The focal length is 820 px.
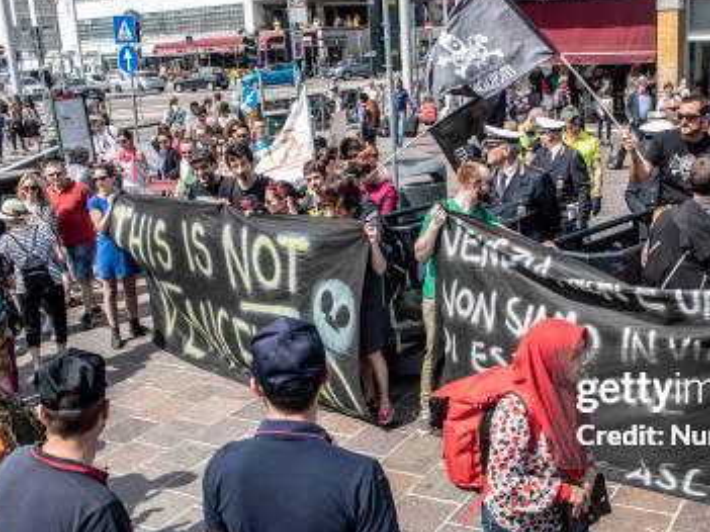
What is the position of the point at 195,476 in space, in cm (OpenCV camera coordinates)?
(-106, 142, 569)

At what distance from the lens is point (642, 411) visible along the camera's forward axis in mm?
4578

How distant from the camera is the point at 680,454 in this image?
14.8 feet

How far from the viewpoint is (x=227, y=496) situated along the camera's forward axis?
247cm

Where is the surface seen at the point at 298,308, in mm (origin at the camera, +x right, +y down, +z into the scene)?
(-420, 323, 6339)

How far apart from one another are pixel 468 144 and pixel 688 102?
70.4 inches

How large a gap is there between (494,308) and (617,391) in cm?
99

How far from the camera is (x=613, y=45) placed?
24.6 metres

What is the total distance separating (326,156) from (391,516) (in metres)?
7.09

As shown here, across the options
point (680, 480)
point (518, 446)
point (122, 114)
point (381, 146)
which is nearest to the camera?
point (518, 446)

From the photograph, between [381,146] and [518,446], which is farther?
[381,146]

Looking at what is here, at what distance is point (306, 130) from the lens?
9.10 m

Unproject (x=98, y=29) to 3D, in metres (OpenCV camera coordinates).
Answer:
(-22.54, -20.95, 75.97)

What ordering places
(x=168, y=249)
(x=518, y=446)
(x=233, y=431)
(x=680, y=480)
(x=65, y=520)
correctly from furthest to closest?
(x=168, y=249)
(x=233, y=431)
(x=680, y=480)
(x=518, y=446)
(x=65, y=520)

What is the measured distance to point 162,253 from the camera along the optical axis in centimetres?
766

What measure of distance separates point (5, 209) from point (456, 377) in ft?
14.2

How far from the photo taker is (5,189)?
12.5 m

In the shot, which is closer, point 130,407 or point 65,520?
point 65,520

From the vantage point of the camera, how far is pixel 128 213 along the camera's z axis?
8.01 meters

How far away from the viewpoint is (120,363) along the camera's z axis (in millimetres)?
8046

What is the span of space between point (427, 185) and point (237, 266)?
142 inches

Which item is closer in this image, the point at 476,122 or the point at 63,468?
the point at 63,468

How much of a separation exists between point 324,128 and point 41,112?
2075 cm
